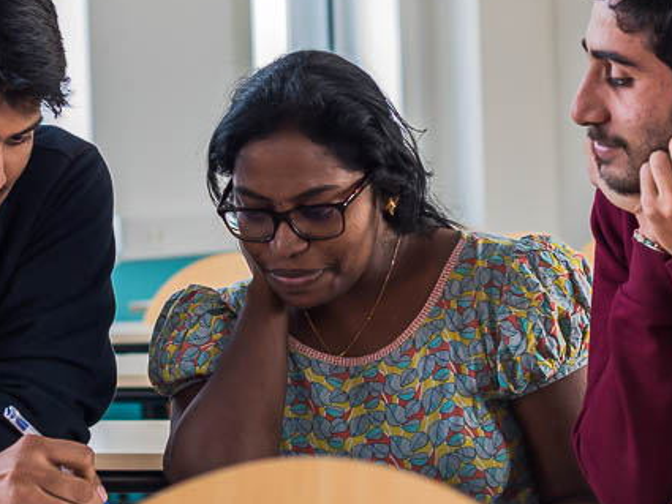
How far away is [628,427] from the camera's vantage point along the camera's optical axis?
5.24 feet

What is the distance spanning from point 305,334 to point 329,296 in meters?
0.08

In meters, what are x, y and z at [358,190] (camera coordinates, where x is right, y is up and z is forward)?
(0.03, 0.07, 1.86)

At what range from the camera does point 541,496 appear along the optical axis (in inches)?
72.2

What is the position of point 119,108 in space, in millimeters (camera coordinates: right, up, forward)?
(-654, 434, 4709)

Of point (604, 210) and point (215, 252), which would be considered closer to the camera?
point (604, 210)

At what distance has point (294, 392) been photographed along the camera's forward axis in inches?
74.7

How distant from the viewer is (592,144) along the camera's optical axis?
1.65 metres

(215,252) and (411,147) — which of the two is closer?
(411,147)

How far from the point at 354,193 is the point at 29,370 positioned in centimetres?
43

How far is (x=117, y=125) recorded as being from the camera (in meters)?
4.69

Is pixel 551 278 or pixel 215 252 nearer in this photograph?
pixel 551 278

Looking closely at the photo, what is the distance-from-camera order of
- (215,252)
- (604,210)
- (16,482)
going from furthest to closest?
1. (215,252)
2. (604,210)
3. (16,482)

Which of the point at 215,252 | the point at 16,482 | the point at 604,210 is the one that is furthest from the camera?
the point at 215,252

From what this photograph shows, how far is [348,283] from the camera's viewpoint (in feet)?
6.14

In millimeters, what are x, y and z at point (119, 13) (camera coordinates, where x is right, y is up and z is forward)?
(-652, 719, 4695)

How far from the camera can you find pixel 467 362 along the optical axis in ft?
5.97

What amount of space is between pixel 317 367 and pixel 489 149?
4.37m

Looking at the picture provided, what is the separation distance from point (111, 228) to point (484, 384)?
1.67ft

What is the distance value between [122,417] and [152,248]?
1.65 metres

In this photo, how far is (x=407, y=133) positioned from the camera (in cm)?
198

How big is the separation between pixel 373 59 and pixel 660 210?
15.2 feet

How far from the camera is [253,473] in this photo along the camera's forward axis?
92 centimetres
